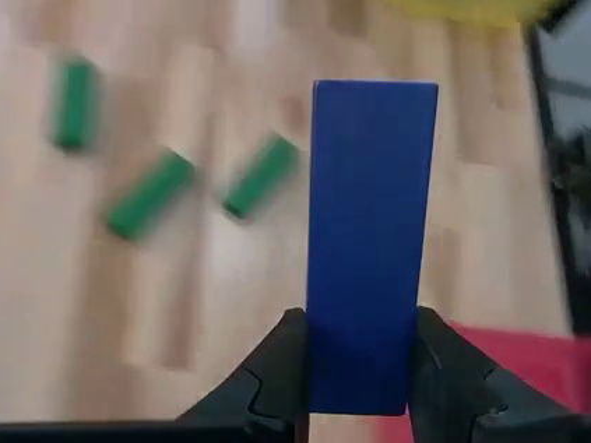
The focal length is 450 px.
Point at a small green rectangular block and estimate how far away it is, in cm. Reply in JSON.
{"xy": [74, 132], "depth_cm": 33.6}
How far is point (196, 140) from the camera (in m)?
0.37
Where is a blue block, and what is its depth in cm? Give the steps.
Location: (372, 116)
Endpoints: (357, 413), (376, 81)
Apparent size = √((376 − 357)² + (413 − 81)²) = 333 px
True size ≈ 7.0 cm
Distance from the camera = focal length × true size ÷ apparent size = 450 × 7.0 ÷ 333 = 9.5 cm
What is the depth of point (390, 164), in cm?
8.9
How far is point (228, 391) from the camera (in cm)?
6.7
